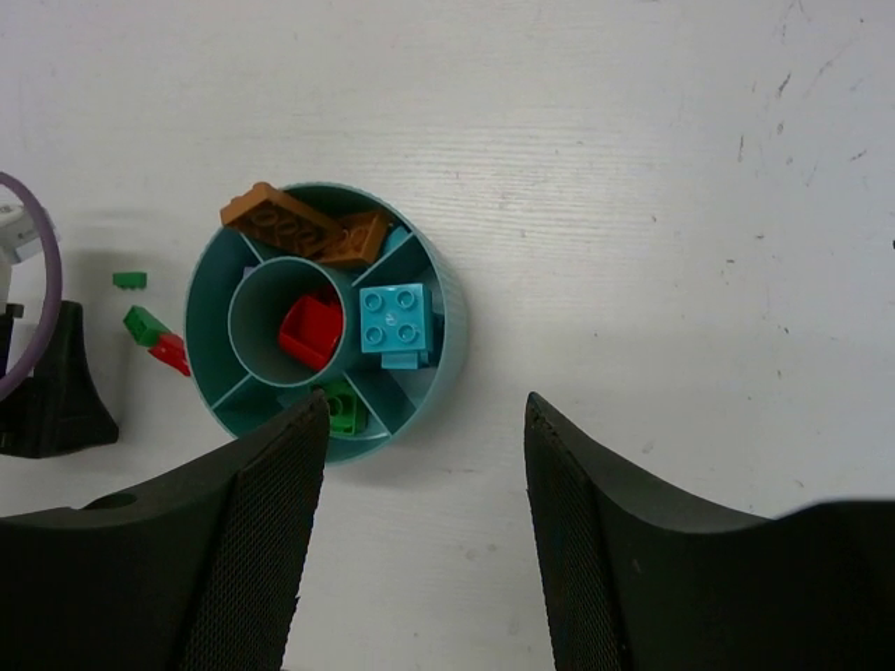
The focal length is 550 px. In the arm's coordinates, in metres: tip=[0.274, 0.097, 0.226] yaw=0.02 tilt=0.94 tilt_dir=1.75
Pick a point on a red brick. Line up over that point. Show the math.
Red brick: at (311, 333)
Where the gripper would land: (508, 382)
Offset right in the image ≈ -0.098 m
Offset up in the image ≈ 0.027 m
Image right, in the arm's axes = (cos(yaw), sin(yaw)) = (cos(0.02), sin(0.02)) = (1.000, 0.020)
Image up, in the arm's axes = (-sin(yaw), cos(yaw)) = (-0.020, 1.000)
Move = offset right × image right + offset up × image up = -0.098 × (1.000, 0.020) + 0.027 × (-0.020, 1.000) = (-0.099, 0.025) m
Target = tip + move = (0.274, 0.097) + (-0.099, 0.025) = (0.175, 0.122) m
Distance to move = √((-0.099)² + 0.025²) = 0.102 m
Already lined up (within 0.02 m)? 0.102 ≥ 0.02, so no
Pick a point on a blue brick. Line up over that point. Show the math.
Blue brick: at (397, 319)
Where the gripper would land: (508, 382)
Offset right in the image ≈ -0.040 m
Offset up in the image ≈ 0.032 m
Image right, in the arm's axes = (cos(yaw), sin(yaw)) = (cos(0.02), sin(0.02)) = (1.000, 0.020)
Image up, in the arm's axes = (-sin(yaw), cos(yaw)) = (-0.020, 1.000)
Move = offset right × image right + offset up × image up = -0.040 × (1.000, 0.020) + 0.032 × (-0.020, 1.000) = (-0.041, 0.031) m
Target = tip + move = (0.274, 0.097) + (-0.041, 0.031) = (0.233, 0.128) m
Distance to move = √((-0.041)² + 0.031²) = 0.051 m
Already lined up (within 0.02 m)? 0.051 ≥ 0.02, so no
